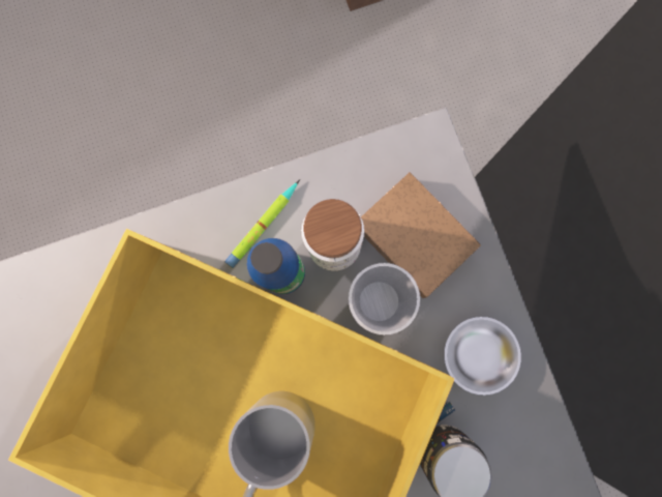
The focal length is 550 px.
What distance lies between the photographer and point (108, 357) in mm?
688

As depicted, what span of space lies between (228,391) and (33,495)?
0.860ft

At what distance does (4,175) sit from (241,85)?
0.743 metres

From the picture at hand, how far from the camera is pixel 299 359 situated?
68.7cm

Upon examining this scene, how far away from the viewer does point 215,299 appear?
0.699 meters

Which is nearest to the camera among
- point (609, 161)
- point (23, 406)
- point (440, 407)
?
point (440, 407)

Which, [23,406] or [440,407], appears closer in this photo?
[440,407]

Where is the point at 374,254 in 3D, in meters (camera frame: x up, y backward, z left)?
(-0.007, -0.706, -0.056)

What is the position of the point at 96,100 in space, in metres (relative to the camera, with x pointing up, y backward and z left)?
(0.441, -1.671, 0.701)

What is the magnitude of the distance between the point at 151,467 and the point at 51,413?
0.141 m

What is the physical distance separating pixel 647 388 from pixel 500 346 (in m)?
0.406

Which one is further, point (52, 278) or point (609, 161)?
point (609, 161)

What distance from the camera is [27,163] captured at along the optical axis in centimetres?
165.0

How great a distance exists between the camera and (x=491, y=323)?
0.676 metres

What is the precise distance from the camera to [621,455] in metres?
1.105

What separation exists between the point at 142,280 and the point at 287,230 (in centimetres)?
18.8

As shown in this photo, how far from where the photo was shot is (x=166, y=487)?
25.62 inches

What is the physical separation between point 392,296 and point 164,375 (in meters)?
0.299

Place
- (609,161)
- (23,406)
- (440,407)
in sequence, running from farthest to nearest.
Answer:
(609,161)
(23,406)
(440,407)

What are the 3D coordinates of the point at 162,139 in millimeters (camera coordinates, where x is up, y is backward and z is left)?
(324, -1652, 498)

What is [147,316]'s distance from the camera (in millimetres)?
698

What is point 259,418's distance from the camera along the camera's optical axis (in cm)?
67.5
